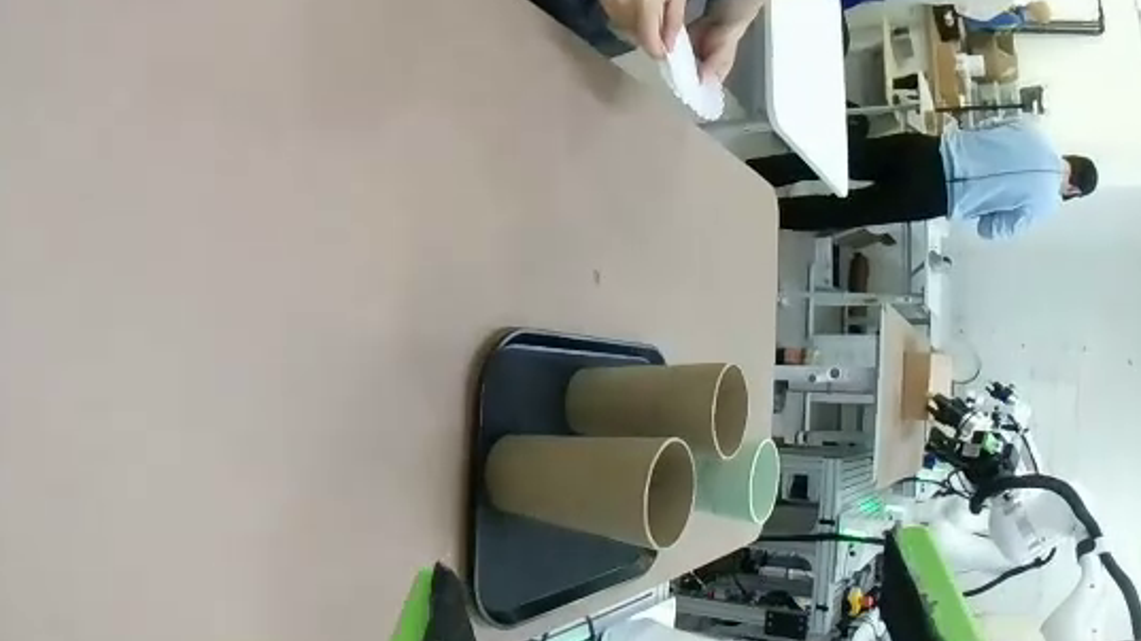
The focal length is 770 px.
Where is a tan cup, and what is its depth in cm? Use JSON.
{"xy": [625, 489], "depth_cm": 54.6}
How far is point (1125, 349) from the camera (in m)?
4.138
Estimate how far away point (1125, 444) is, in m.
4.088
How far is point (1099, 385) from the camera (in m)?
4.210
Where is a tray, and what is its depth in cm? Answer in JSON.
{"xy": [534, 567], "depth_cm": 68.8}
